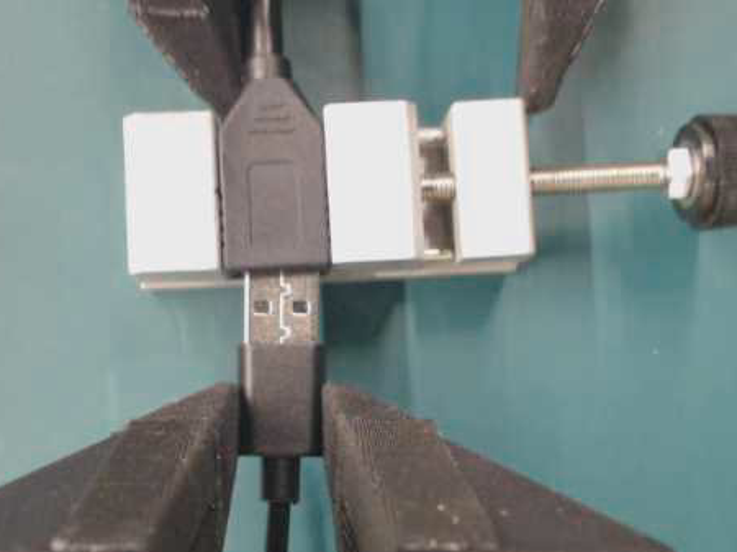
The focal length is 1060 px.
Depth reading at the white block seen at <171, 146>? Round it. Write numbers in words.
Sixteen centimetres
